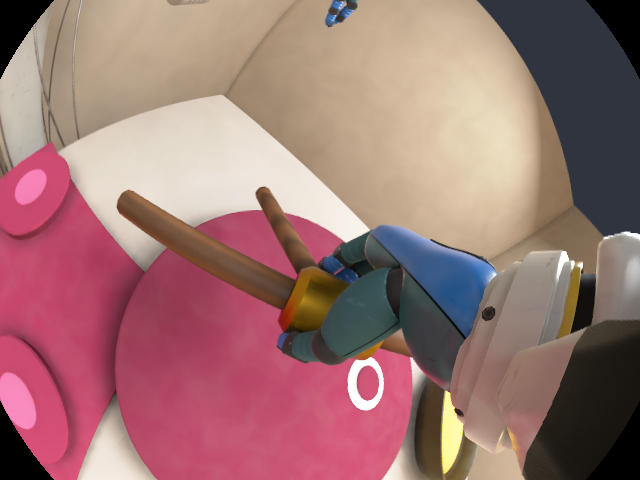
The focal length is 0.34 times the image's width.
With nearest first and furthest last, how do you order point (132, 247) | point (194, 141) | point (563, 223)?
1. point (132, 247)
2. point (194, 141)
3. point (563, 223)

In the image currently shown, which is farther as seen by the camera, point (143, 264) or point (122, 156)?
point (122, 156)

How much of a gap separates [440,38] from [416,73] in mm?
417

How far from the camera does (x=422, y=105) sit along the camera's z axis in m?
1.406

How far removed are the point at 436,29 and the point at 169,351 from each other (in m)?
2.227

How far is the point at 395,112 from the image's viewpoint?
4.978ft

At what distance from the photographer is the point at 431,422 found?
1.169 feet

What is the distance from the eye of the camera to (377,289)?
8.1 cm

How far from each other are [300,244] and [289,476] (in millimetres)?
314

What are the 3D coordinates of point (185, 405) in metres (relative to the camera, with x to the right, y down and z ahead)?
(-0.145, 0.178, 0.151)

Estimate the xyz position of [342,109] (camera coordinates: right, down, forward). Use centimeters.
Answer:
(19.4, -112.7, 162.4)

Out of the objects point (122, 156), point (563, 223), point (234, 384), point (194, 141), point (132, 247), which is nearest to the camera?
point (234, 384)

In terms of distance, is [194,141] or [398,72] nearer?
[194,141]

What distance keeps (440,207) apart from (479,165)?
1.942ft

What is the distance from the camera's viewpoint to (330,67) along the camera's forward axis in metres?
1.405

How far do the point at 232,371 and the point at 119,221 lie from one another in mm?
268

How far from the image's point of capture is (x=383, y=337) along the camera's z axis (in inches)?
3.27

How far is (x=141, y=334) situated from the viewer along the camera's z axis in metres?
0.159

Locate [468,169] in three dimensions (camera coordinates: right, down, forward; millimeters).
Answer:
(1373, -652, 1595)

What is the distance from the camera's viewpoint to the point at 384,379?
37.2cm

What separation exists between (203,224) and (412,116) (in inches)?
72.53

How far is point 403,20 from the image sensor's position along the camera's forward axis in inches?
38.29
